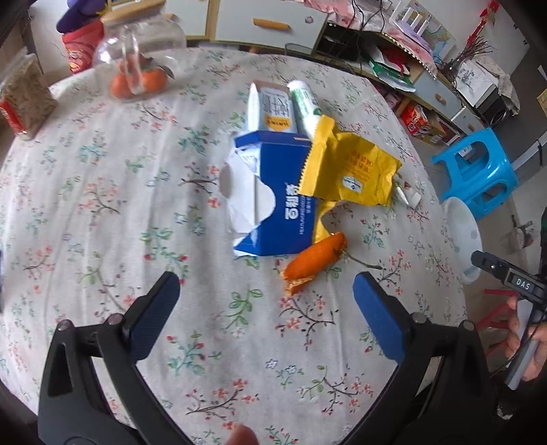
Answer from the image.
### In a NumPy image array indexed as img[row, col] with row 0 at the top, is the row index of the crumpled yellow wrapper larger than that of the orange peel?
no

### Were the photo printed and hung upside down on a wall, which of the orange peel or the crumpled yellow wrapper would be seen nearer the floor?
the crumpled yellow wrapper

